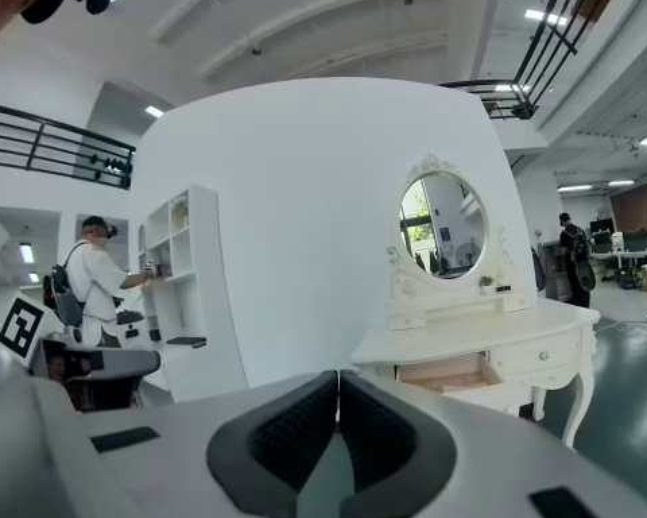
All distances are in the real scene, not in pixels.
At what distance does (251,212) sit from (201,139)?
1.03 meters

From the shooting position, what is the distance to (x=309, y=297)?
119.8 cm

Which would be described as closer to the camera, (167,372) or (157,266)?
(167,372)

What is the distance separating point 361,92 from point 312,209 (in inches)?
35.06

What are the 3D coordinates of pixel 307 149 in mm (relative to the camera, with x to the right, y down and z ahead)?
(-109, -716, 1245)

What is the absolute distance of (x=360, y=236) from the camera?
1.11m

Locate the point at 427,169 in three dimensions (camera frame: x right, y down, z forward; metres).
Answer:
(0.540, -0.478, 0.941)

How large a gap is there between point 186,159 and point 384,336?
2.18m

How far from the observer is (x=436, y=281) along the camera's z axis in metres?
0.93

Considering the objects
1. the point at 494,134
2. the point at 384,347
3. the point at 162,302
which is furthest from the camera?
the point at 162,302

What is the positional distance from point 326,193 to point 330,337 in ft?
2.80

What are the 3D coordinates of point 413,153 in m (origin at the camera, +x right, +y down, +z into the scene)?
(0.497, -0.607, 1.018)

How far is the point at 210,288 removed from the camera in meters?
1.30

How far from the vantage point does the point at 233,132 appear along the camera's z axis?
1.48 m

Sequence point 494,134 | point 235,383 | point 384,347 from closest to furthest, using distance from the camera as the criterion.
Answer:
1. point 384,347
2. point 494,134
3. point 235,383

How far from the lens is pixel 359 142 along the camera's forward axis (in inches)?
44.51

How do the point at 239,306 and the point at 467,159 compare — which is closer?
the point at 467,159

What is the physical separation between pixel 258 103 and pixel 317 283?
5.047 ft

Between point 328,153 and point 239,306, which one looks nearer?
point 328,153

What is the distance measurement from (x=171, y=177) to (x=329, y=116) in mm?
1607

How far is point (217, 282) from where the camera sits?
1359 mm

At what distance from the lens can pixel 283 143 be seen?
131.0 centimetres

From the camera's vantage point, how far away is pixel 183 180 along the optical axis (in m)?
1.64
